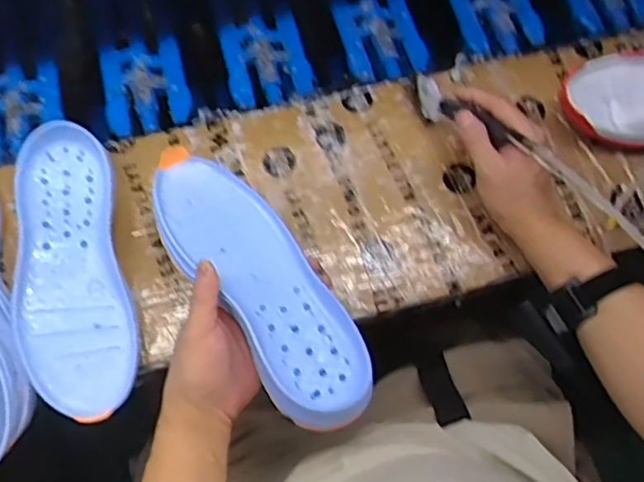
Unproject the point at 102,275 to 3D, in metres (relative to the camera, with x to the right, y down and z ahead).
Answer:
(-0.198, 0.031, 0.549)

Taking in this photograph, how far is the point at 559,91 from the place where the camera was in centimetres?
60.4

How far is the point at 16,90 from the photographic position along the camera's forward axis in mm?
666

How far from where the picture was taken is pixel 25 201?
54.8 cm

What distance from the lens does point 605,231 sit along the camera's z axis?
1.845ft

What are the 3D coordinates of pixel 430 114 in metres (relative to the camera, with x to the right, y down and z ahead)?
(0.107, -0.124, 0.598)

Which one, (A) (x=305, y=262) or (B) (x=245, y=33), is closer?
(A) (x=305, y=262)

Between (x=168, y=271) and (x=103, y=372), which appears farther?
(x=168, y=271)

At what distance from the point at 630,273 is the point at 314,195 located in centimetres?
30.1

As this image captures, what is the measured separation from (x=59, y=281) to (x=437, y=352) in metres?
0.381

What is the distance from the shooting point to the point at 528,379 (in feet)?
2.055

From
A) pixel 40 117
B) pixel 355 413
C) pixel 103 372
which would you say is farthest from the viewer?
pixel 40 117

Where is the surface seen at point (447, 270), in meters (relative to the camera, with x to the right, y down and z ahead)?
(0.116, 0.027, 0.563)

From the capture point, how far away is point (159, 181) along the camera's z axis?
1.771 ft

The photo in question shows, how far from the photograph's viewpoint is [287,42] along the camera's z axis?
0.689m

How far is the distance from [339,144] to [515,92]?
0.617 ft

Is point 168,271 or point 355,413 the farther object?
point 168,271

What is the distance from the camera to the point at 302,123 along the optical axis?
0.618m

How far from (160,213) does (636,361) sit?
402 millimetres

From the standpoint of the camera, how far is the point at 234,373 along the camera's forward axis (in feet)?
1.651

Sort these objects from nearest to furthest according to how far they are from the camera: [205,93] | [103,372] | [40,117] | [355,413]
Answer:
[355,413] → [103,372] → [40,117] → [205,93]

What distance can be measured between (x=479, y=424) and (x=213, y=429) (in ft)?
0.781

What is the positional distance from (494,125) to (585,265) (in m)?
0.141
